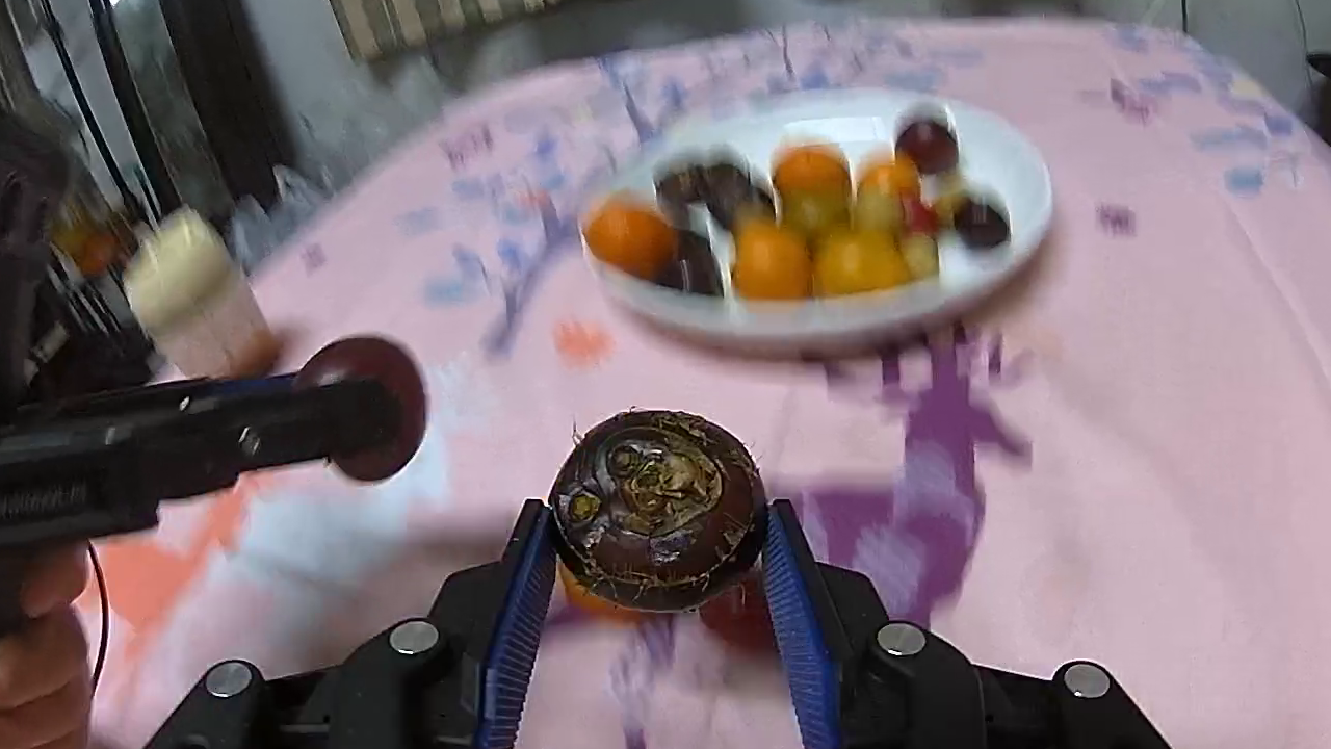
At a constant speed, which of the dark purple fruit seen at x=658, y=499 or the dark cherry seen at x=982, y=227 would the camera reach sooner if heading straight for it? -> the dark purple fruit
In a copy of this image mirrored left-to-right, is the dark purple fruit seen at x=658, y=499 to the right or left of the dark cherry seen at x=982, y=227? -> right
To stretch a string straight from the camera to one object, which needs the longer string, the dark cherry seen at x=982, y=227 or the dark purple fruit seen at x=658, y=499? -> the dark cherry
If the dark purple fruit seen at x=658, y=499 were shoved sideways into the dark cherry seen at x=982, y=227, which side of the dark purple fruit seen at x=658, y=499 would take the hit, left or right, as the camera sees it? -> right
